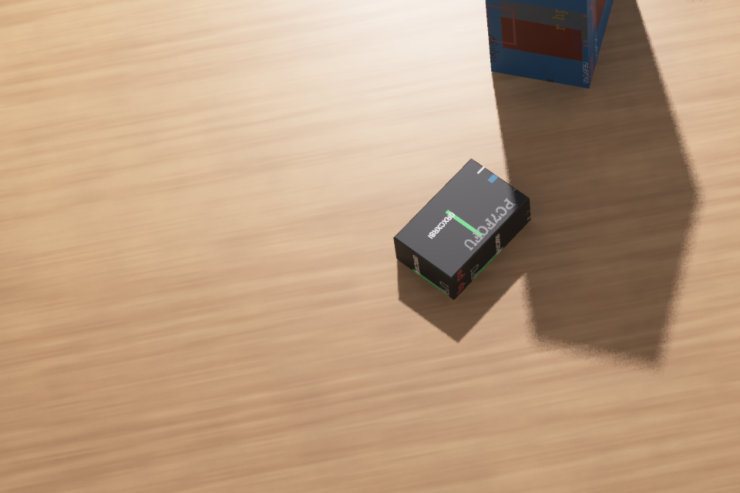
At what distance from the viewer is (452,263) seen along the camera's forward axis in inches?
60.03

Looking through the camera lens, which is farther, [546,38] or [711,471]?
[546,38]

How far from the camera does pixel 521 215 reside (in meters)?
1.549

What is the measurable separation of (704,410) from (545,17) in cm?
25.8

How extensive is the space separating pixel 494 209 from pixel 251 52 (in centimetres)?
21.1

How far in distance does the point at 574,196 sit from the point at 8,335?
35.4 cm

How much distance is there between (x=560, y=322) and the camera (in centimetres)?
152.8

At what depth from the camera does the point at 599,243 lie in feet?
5.097

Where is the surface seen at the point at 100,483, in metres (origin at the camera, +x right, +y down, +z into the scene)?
(-0.157, 0.138, 1.501)

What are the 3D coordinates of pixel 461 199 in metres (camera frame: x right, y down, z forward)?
(0.055, -0.028, 1.547)

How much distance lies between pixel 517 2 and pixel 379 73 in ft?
0.397

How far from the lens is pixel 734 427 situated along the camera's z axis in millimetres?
1483

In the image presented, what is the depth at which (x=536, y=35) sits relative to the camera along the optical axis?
5.171 ft

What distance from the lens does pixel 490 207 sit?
5.059ft

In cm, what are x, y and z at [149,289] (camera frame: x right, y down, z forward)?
(-13.4, 2.6, 156.5)

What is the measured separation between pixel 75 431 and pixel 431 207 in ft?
0.821

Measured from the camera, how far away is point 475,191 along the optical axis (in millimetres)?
1549

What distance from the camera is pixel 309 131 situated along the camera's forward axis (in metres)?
1.614
